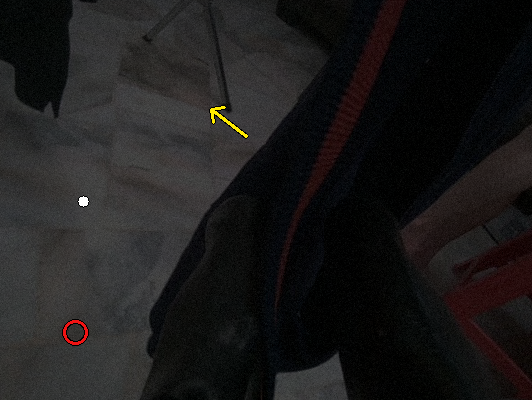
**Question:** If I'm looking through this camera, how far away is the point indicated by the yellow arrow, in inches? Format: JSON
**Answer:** {"estimate_in": 47.5}

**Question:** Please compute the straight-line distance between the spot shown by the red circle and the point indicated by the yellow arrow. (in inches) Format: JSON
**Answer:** {"estimate_in": 30.7}

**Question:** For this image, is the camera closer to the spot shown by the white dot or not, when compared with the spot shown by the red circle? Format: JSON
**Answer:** {"estimate": false}

